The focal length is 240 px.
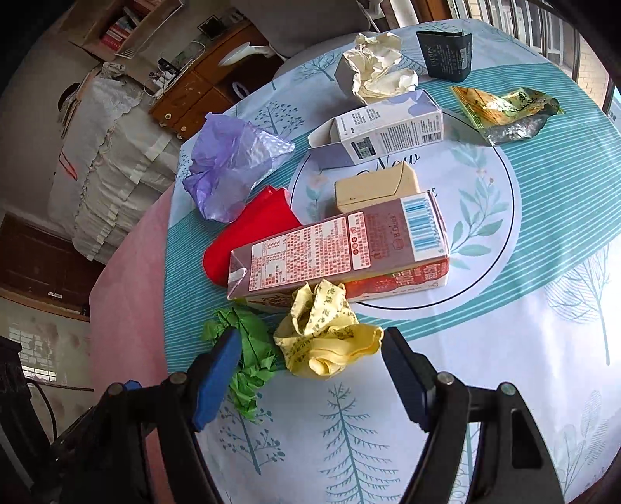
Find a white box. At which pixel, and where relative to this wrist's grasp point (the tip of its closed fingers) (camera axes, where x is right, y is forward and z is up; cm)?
(388, 128), offset (5.7, 2.2, 14.1)

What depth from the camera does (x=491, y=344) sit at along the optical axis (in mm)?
110

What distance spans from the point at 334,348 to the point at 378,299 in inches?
2.25

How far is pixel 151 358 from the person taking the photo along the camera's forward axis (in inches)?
20.84

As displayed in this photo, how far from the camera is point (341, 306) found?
114 millimetres

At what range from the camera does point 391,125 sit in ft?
0.48

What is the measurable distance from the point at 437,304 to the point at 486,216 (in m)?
0.07

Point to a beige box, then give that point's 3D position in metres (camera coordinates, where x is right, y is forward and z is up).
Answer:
(376, 186), at (0.044, 0.150, 0.054)

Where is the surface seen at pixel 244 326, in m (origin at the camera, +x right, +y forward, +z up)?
(-0.048, 0.164, -0.043)

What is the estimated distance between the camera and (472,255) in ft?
0.43

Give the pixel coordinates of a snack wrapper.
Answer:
(504,113)

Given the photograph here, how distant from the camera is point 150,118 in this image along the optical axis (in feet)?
3.02

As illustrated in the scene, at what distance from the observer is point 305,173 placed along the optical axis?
8.58 inches

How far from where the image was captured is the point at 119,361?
2.217 feet

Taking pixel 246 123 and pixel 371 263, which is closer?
pixel 371 263

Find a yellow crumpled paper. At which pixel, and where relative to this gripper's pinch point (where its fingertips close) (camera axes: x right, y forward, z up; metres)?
(326,333), offset (0.007, -0.009, 0.002)

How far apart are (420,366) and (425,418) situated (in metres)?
0.02

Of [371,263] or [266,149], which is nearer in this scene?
[371,263]

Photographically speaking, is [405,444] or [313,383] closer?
[405,444]

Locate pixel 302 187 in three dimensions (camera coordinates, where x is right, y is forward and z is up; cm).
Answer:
(-0.8, 21.5, 7.5)

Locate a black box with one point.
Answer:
(446,54)

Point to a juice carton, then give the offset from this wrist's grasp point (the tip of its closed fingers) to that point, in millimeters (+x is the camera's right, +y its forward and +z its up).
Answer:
(337, 252), offset (13, -8, 44)
